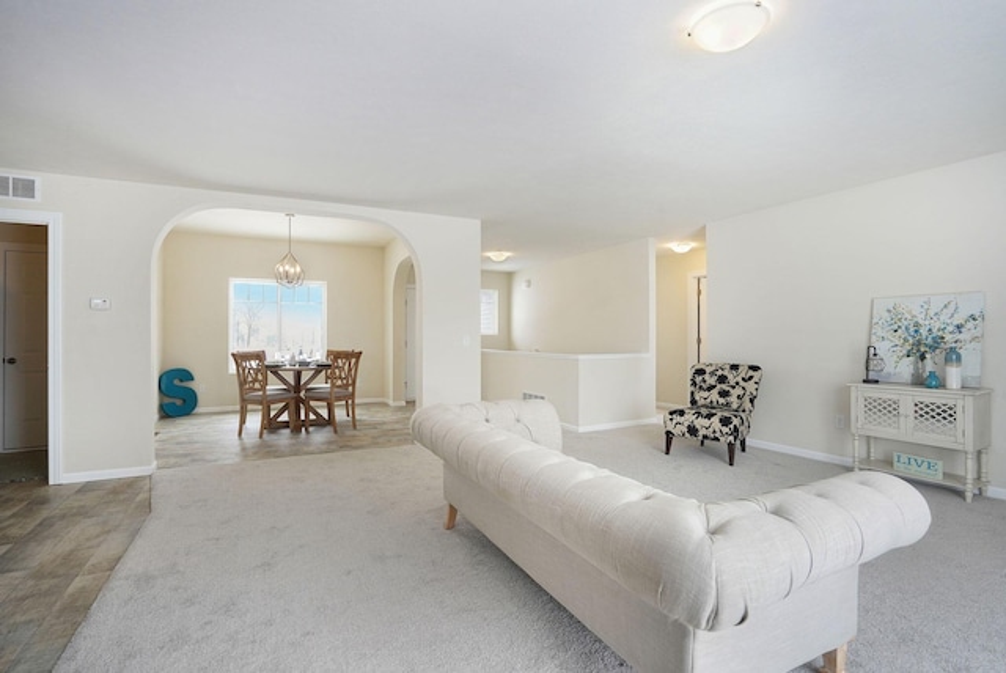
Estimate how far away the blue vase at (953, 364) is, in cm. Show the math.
Edges: (953, 345), (952, 389)
Physical size ≈ 31.7 cm
Apparent size = √((953 - 952)² + (389 - 345)²) = 44 px
Focal length ≈ 510 px
Distance from the camera = focal length × physical size / apparent size = 510 × 31.7 / 44 = 367.4 cm
